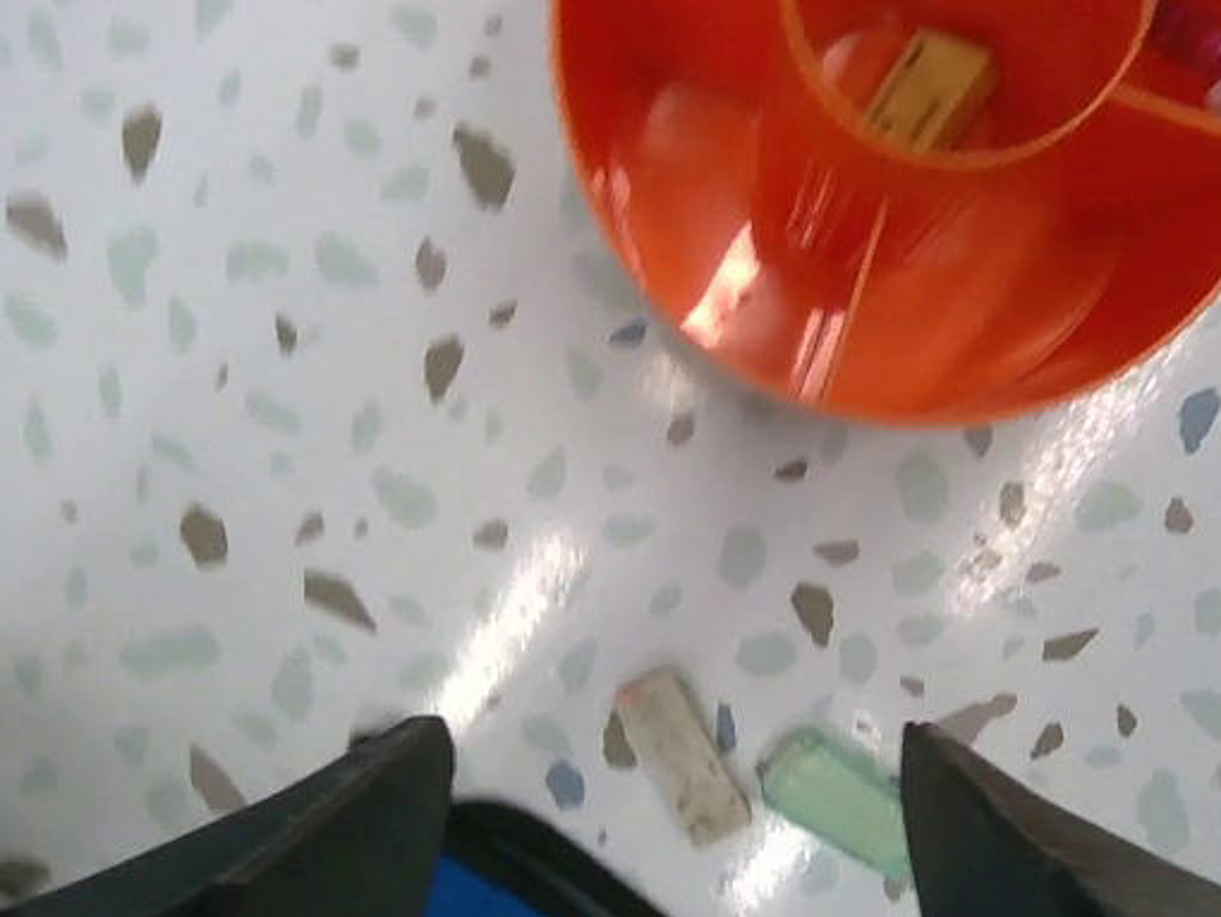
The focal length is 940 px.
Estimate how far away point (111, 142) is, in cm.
26.9
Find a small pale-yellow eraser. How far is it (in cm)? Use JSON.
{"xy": [939, 82], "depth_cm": 22.3}
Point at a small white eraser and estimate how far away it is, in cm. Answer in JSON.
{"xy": [657, 717], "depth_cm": 28.5}
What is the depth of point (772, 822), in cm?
29.8
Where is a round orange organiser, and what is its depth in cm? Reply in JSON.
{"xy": [690, 113], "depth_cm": 24.5}
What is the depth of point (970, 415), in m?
0.191
